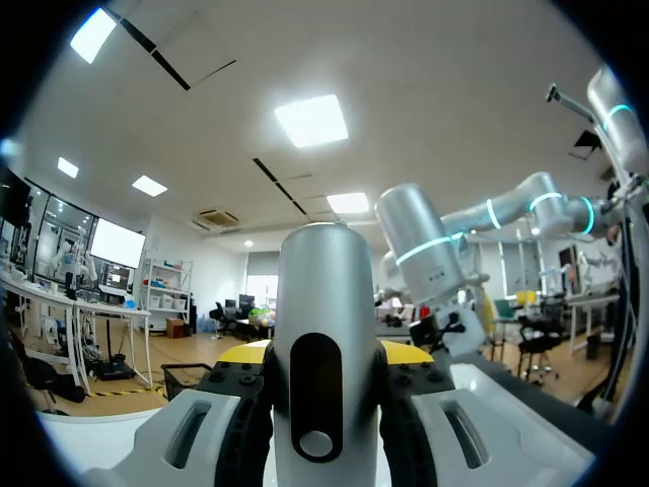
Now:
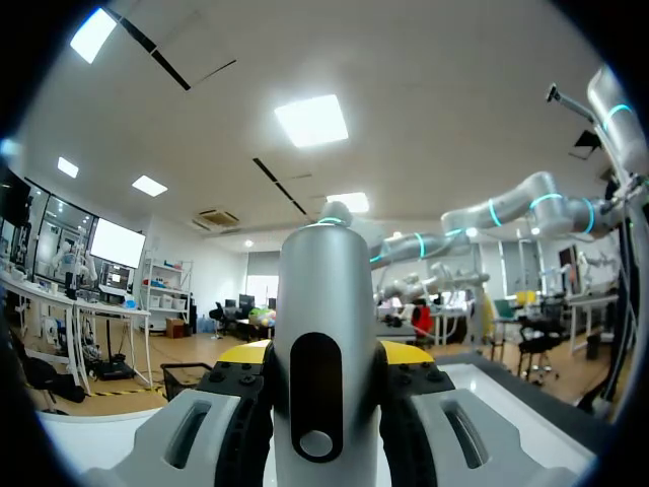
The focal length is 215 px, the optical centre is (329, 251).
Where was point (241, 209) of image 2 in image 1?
[241, 209]
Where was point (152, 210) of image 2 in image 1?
[152, 210]
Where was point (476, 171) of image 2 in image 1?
[476, 172]
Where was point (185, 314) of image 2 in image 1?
[185, 314]
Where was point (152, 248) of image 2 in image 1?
[152, 248]
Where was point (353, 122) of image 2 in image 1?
[353, 122]
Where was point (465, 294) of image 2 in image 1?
[465, 294]
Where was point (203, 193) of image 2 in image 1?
[203, 193]
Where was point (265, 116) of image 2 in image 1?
[265, 116]
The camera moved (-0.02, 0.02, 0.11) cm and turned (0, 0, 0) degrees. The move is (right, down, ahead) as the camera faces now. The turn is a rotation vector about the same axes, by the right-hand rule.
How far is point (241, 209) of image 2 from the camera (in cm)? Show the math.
Same point in image 1: (241, 209)
Lens distortion: too large to triangulate
Depth by eye: about 374.4 cm
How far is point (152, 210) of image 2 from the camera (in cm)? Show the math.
Same point in image 1: (152, 210)
Lens distortion: too large to triangulate
Depth by eye: about 343.6 cm
